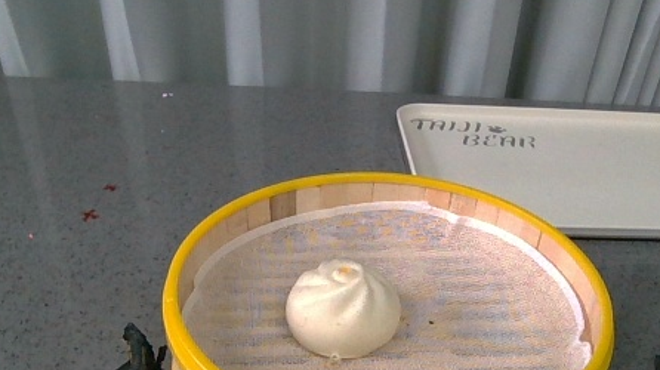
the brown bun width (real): no brown bun in view
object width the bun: 5.7 centimeters
